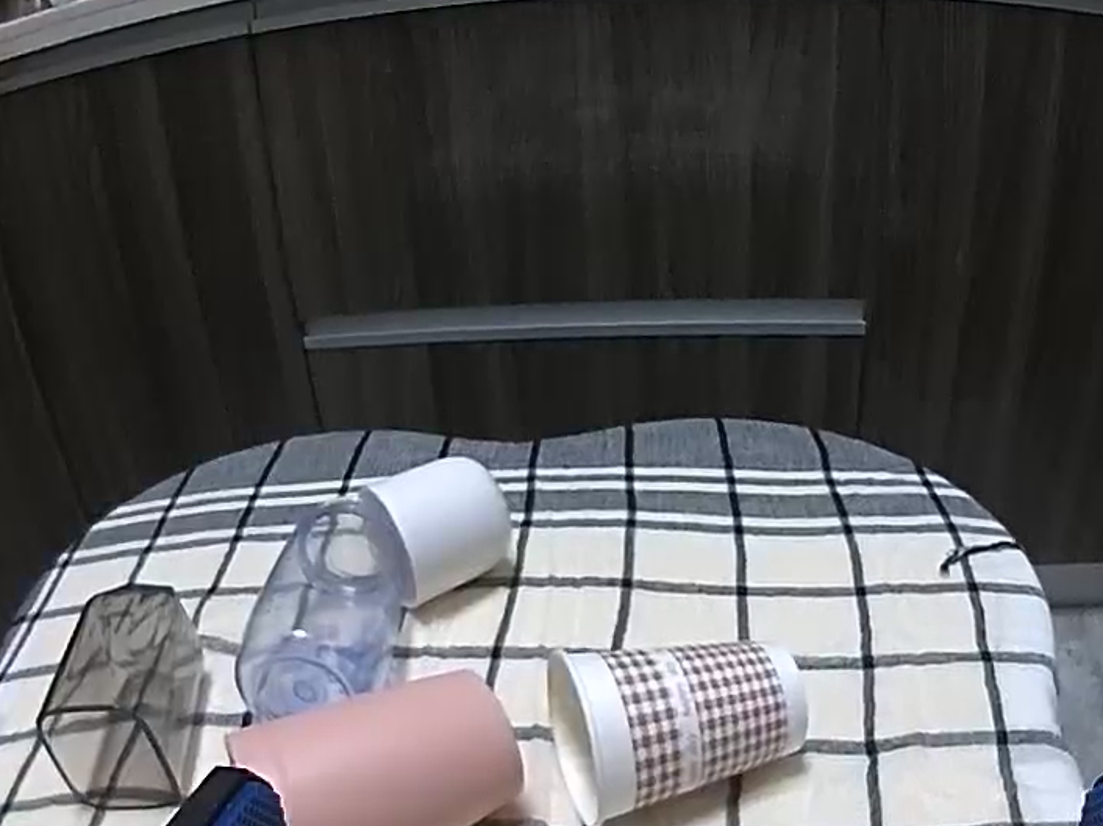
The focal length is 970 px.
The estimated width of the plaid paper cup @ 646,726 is 2.2 inches.
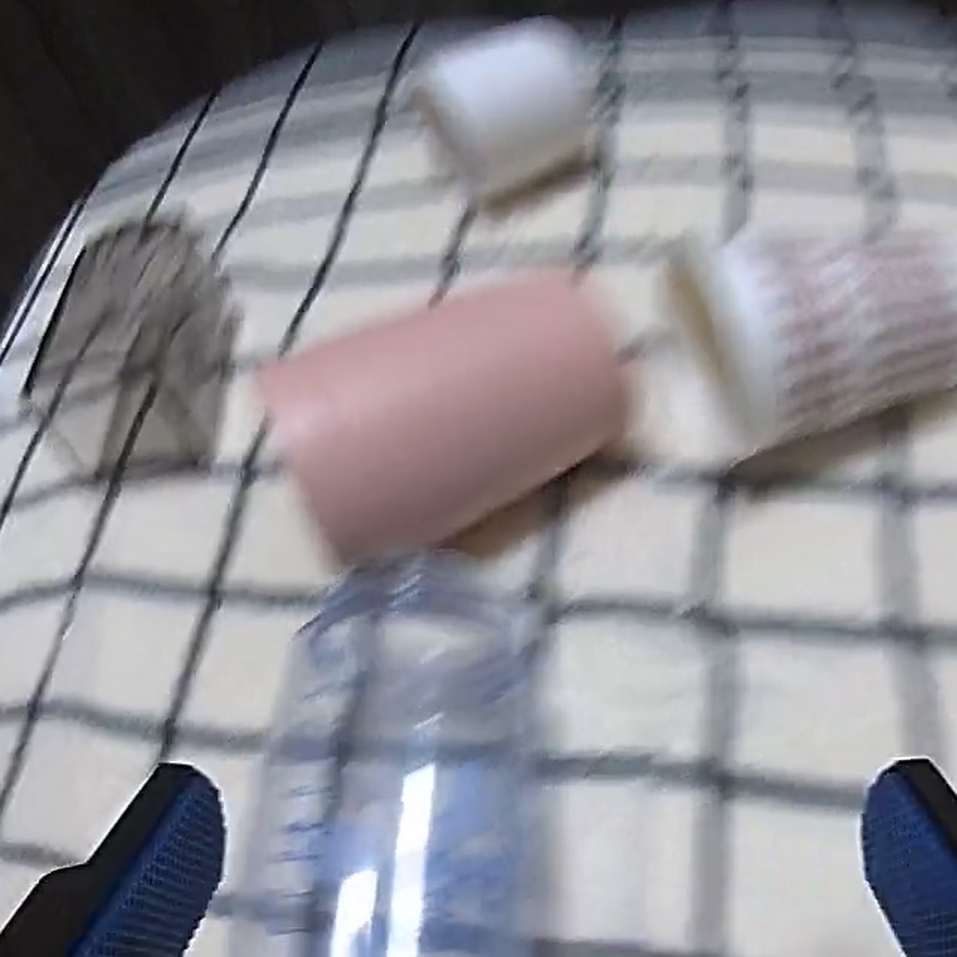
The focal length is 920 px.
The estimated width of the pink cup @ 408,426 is 2.4 inches.
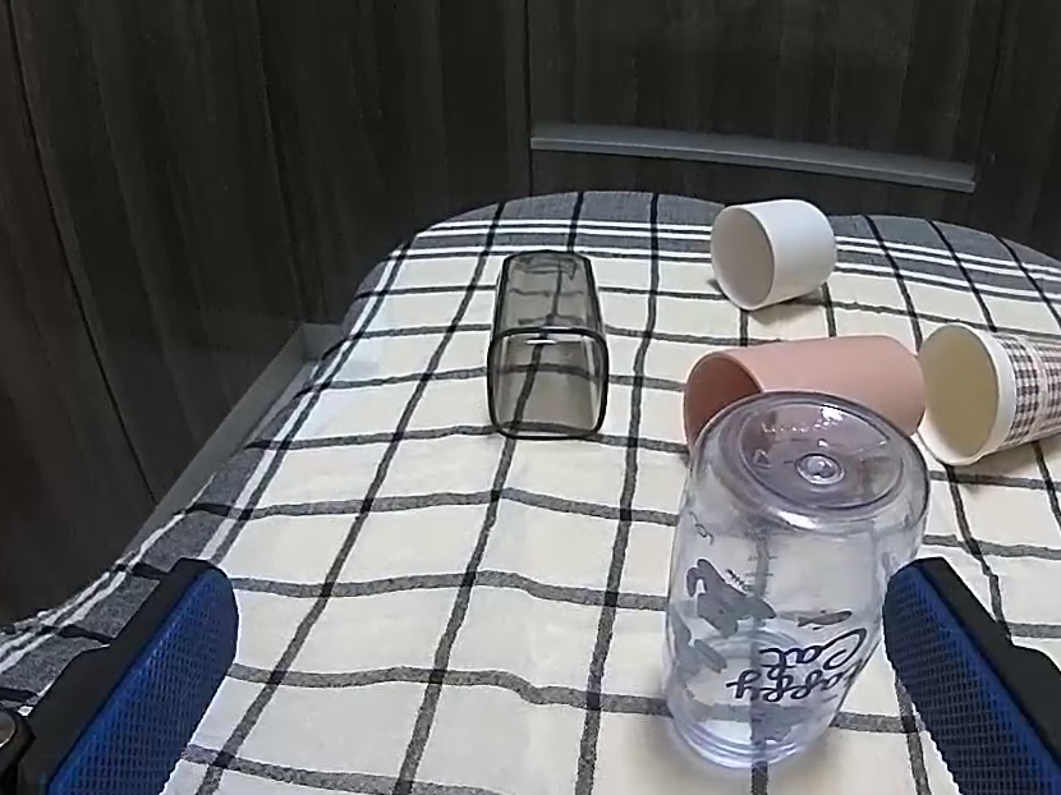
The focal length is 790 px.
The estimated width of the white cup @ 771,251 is 3.2 inches.
